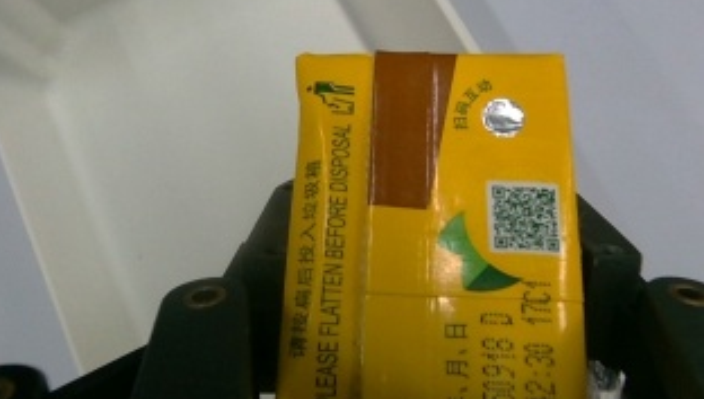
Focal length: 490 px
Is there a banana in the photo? No, there is no banana in the photo.
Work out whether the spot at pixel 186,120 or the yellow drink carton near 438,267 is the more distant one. The spot at pixel 186,120 is deeper.
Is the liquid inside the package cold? I can't tell its temperature from the photo.
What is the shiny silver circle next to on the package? Some Chinese characters
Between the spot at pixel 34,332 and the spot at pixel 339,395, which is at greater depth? Probably the spot at pixel 34,332.
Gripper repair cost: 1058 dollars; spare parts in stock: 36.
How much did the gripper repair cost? The gripper repair cost 1058 dollars.
